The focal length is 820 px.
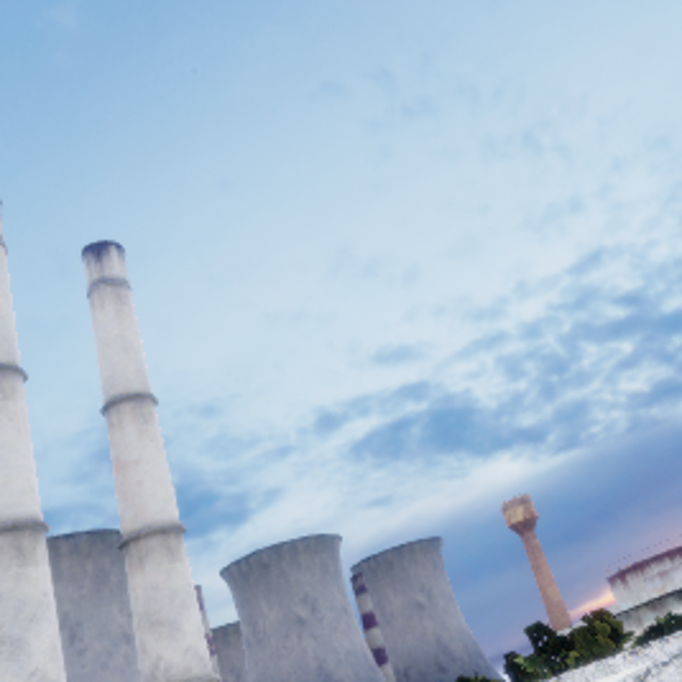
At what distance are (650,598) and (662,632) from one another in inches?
696

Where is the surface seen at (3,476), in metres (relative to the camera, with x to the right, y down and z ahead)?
(-11.68, 4.74, 30.50)

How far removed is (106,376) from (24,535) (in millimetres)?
10142

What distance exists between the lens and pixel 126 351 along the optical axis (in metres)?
39.0

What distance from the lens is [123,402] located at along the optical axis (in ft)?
124

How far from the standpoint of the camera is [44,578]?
29695mm

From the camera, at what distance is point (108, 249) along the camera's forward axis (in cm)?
4145

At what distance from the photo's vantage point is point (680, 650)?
63.4ft

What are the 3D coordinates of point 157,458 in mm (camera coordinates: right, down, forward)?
(-7815, 5114, 37053)

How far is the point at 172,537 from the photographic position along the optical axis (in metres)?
35.5

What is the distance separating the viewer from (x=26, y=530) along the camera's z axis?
29973 mm

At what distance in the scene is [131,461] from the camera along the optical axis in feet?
120

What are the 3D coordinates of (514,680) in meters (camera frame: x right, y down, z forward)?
(8.93, 17.12, 41.56)

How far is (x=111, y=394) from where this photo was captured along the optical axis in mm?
38163
